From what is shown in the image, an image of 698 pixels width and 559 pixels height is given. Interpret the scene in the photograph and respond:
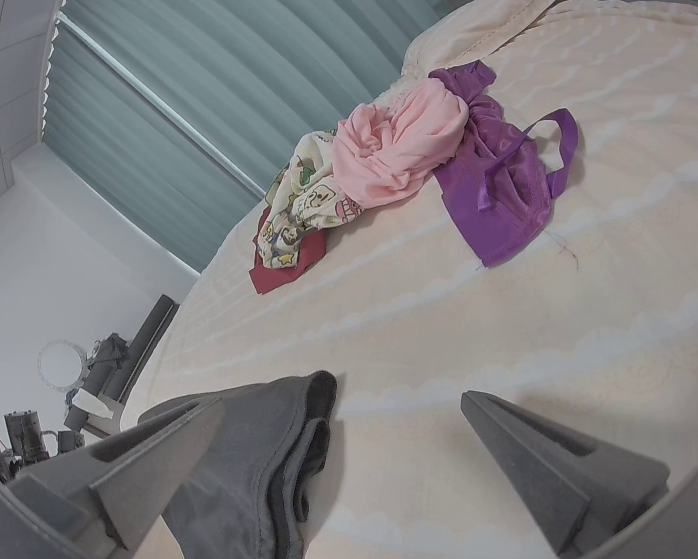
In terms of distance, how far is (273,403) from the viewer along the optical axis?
0.653 feet

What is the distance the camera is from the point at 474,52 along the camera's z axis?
41.5cm

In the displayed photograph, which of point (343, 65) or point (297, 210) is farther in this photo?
point (343, 65)

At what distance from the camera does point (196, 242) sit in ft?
7.851

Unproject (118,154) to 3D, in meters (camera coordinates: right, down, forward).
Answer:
(-2.048, -1.104, 1.654)

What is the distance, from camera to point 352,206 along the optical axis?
1.047 ft

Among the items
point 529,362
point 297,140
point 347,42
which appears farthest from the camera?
point 297,140

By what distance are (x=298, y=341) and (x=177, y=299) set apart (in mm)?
2867

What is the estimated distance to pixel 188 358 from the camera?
573mm

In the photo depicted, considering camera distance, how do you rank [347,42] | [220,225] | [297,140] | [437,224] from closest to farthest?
1. [437,224]
2. [347,42]
3. [297,140]
4. [220,225]

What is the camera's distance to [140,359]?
1983mm

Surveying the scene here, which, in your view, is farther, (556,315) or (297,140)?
(297,140)

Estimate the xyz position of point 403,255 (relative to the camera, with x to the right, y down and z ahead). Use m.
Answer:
(0.051, -0.022, 0.241)

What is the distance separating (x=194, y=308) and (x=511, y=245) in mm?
1080

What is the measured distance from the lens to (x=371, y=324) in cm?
21.8

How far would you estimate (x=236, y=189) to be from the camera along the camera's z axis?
1.873 metres

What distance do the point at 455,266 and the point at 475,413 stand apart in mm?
126

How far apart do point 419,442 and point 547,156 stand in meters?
0.232

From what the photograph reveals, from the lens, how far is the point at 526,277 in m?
0.140

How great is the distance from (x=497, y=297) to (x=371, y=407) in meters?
0.108

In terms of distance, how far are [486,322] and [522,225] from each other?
0.232 ft

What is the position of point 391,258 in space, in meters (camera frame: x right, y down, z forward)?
(0.042, -0.020, 0.252)
